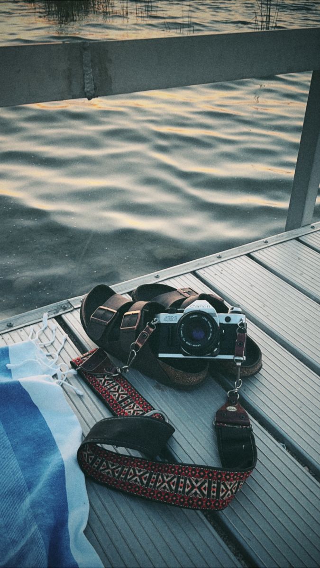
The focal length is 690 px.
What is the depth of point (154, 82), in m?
1.10
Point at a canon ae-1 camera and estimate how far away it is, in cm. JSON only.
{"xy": [197, 332], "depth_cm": 104.1}
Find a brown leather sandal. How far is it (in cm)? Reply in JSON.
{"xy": [126, 330], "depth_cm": 106.4}
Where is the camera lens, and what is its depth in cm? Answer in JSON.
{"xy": [197, 333], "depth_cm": 104.0}
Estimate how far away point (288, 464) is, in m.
0.96
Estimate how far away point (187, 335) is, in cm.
104.1
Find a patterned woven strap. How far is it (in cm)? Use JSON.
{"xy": [153, 470], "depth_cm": 91.9}
